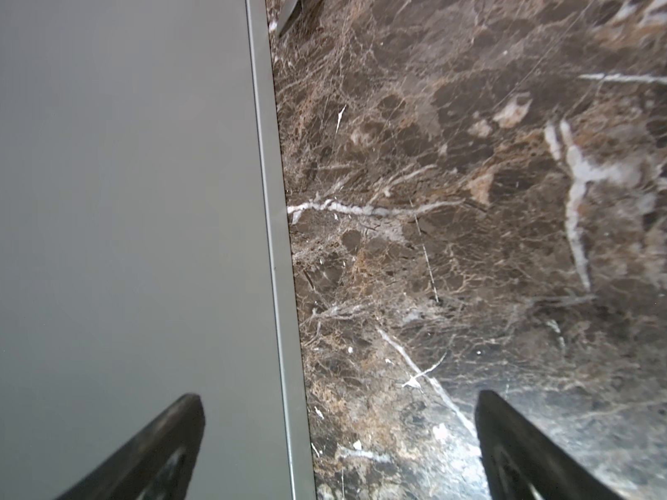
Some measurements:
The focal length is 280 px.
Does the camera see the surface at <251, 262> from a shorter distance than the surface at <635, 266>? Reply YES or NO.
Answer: NO
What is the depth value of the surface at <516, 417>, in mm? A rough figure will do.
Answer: Approximately 77 millimeters.
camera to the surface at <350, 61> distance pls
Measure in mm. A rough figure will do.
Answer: Close to 199 millimeters.
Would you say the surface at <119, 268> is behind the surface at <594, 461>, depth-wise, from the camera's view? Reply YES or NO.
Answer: YES
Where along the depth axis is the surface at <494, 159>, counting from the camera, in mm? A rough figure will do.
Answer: Depth: 140 millimeters.
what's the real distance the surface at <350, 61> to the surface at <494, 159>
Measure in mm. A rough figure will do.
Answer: It's about 124 millimeters.
